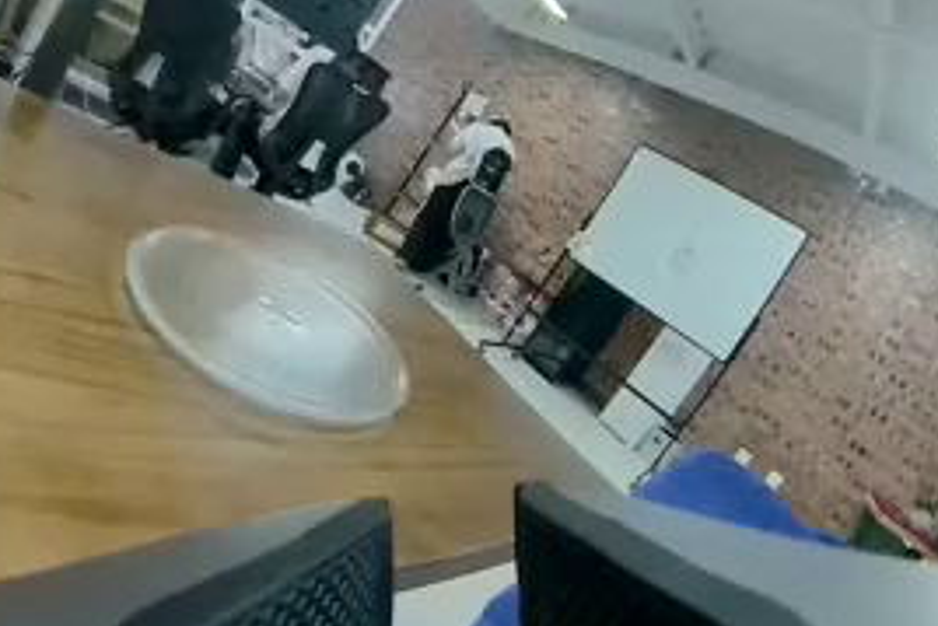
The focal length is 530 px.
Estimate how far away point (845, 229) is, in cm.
311.6
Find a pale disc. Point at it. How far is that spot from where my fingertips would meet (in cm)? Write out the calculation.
Where the fingertips would meet: pixel (496, 482), depth ≈ 11.0 cm
Pale disc: pixel (264, 323), depth ≈ 40.7 cm
Forward = object depth - fingertip depth = 40.7 - 11.0 = 29.7 cm
Right of the fingertips ≈ -16.6 cm
Down from the fingertips ≈ 1.4 cm
Straight-line distance = √(forward² + right² + down²) = √(29.7² + (-16.6)² + 1.4²) = 34.1 cm
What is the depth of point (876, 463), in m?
2.605
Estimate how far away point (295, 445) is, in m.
0.302
